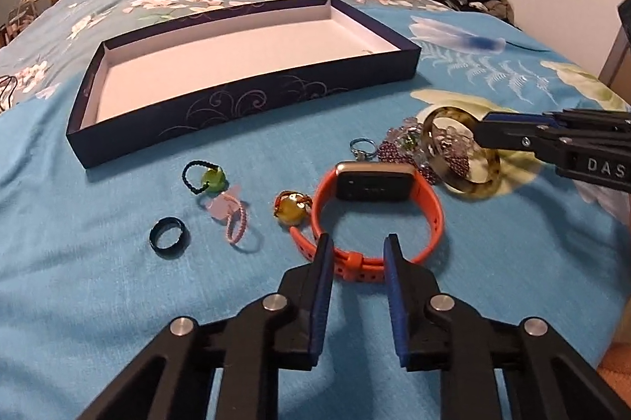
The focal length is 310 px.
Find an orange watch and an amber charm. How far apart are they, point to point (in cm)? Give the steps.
Orange watch: pixel (380, 208), depth ≈ 17.0 cm
Amber charm: pixel (291, 206), depth ≈ 15.3 cm
Offset in the image plane ≈ 4.6 cm
Depth offset = 17.0 - 15.3 = 1.7 cm
Straight-line distance = √(offset in the image plane² + depth offset²) = √(4.6² + 1.7²) = 4.9 cm
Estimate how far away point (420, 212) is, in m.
0.17
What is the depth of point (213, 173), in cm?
16.4
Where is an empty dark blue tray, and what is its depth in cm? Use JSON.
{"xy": [250, 104], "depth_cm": 20.8}
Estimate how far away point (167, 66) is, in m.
0.26
